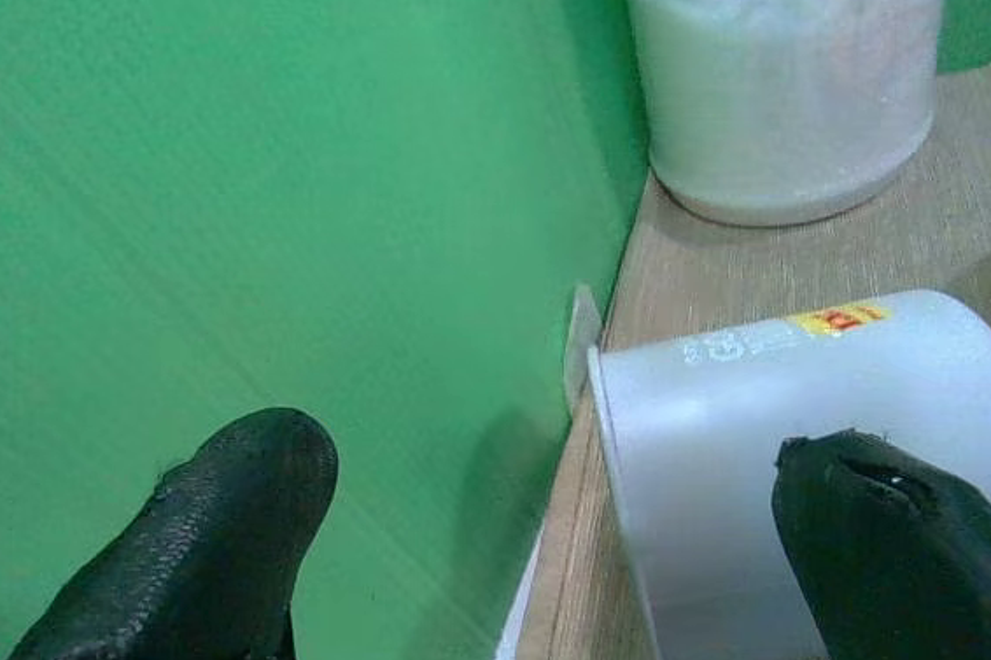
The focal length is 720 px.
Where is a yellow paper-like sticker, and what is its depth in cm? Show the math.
Pixel: (841, 319)
Edges: (800, 326), (888, 311)
Span in pixels = √((888 - 800)² + (326 - 311)²) = 89 px
Physical span ≈ 2.0 cm
Distance from the camera = focal length × physical span / span in pixels = 720 × 2.0 / 89 = 16.2 cm
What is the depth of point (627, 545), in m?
0.158
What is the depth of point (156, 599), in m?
0.060
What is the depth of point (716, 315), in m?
0.285
